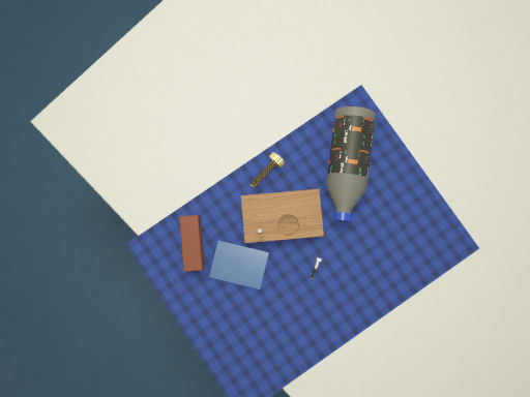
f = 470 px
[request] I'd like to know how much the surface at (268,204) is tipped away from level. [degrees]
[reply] 0
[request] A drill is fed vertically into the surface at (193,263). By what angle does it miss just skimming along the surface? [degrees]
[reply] 90
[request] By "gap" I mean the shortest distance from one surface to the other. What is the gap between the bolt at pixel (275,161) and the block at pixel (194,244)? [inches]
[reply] 4
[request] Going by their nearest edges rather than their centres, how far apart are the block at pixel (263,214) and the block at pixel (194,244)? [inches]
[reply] 3
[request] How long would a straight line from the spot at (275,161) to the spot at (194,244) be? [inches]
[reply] 8
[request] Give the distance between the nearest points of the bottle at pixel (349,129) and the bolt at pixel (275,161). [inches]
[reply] 3
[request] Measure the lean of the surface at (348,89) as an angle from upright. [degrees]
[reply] 88
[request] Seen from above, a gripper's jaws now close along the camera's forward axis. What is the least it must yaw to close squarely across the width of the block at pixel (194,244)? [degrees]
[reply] 85
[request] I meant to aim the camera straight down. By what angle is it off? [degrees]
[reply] 5
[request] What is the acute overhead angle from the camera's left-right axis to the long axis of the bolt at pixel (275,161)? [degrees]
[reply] 46
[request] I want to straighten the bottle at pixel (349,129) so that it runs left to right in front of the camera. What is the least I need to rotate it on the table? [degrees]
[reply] 82
